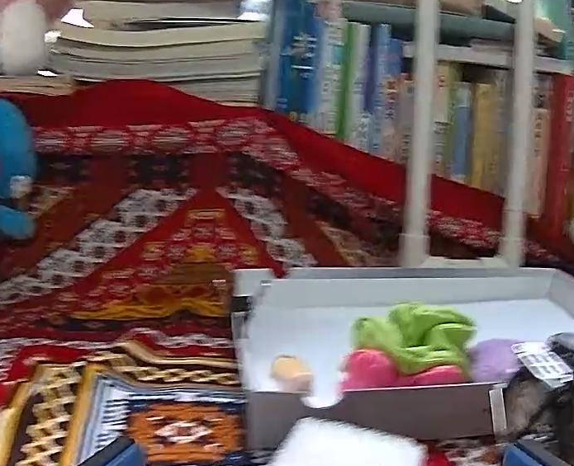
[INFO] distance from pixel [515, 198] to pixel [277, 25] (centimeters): 30.5
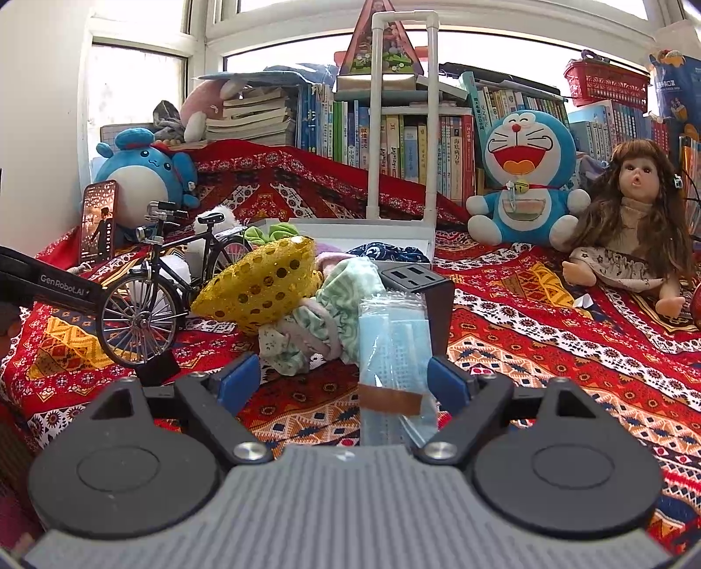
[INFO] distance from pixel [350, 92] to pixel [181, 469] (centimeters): 67.6
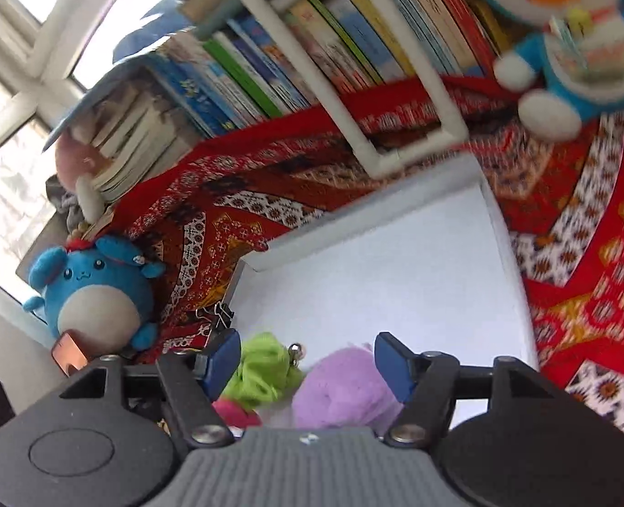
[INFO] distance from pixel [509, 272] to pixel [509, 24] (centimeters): 26.5
